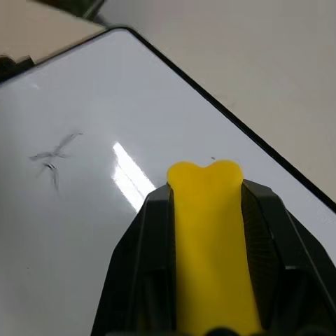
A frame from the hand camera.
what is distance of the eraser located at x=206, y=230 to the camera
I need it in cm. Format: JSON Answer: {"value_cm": 9.0}
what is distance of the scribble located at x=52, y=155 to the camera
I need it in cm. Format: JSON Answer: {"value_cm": 15.5}
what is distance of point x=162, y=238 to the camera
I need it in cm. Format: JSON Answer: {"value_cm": 6.7}
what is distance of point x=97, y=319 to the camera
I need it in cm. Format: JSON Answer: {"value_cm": 5.7}
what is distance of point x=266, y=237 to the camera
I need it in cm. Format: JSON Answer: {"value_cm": 6.7}
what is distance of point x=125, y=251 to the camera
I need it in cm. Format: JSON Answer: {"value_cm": 6.6}
